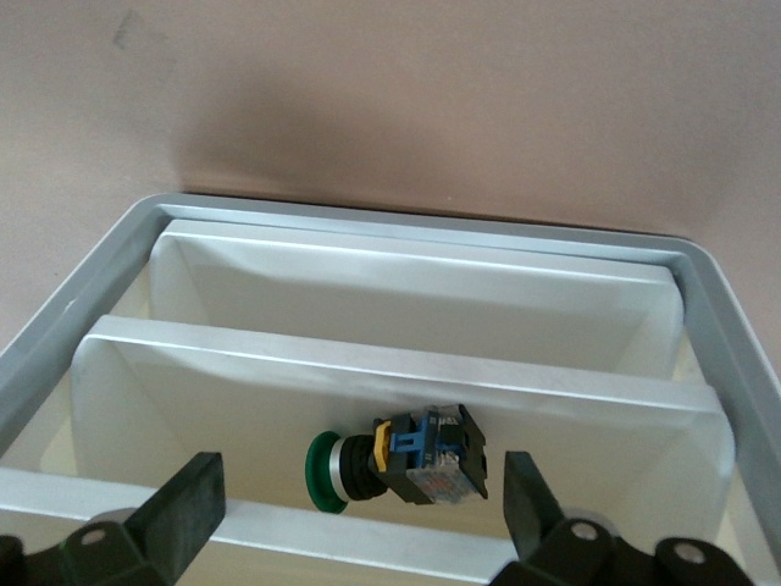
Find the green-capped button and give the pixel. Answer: (398, 463)
